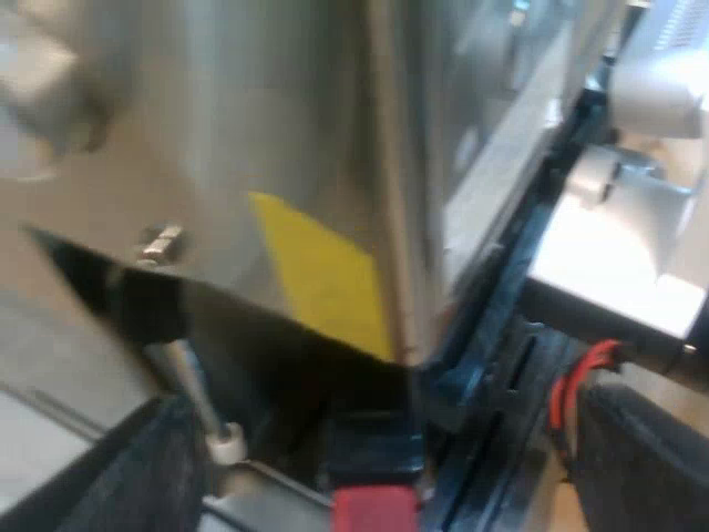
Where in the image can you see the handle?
(371, 448)

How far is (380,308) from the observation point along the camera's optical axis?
0.131 m

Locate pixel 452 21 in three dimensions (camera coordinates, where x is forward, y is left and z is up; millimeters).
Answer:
(96, -13, 37)

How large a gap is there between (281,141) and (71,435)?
28.4cm

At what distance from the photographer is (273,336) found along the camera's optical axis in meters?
0.310

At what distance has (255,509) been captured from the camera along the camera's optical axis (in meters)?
0.304

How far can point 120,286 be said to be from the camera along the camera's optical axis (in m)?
0.198

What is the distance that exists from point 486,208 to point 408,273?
3.0cm

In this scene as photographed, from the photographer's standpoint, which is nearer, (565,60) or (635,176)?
(565,60)

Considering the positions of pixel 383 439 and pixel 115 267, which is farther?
pixel 115 267

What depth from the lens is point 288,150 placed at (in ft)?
0.359

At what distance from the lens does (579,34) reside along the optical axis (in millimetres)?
169

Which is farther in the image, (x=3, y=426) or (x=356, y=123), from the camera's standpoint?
(x=3, y=426)

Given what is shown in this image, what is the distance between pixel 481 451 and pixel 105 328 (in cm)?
17.5

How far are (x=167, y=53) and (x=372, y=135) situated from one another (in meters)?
0.037

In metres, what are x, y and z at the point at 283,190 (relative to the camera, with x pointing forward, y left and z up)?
(0.118, 0.014, 0.016)

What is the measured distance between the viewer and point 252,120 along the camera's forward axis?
0.109 meters

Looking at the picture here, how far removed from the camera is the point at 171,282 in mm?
212
